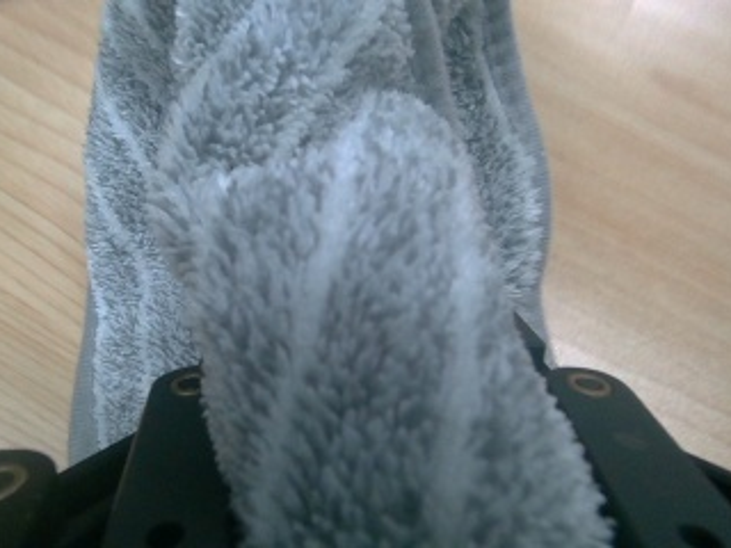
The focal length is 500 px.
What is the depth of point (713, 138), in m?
0.167
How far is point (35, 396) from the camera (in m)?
0.145
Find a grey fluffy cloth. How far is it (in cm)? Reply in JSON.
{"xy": [316, 170], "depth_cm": 6.9}
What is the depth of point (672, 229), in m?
0.158
